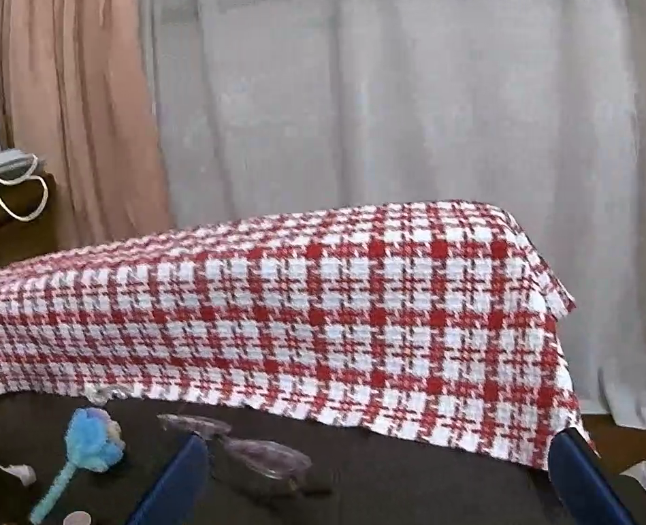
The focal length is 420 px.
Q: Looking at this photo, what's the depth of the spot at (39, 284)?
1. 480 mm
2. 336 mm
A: 2. 336 mm
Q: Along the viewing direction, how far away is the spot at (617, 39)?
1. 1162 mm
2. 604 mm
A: 2. 604 mm
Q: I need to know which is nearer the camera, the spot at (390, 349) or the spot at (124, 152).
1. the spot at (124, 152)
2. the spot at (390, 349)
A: 2. the spot at (390, 349)
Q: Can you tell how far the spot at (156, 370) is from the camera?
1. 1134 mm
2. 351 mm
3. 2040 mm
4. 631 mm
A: 2. 351 mm
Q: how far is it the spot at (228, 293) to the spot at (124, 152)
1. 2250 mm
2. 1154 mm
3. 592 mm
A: 3. 592 mm
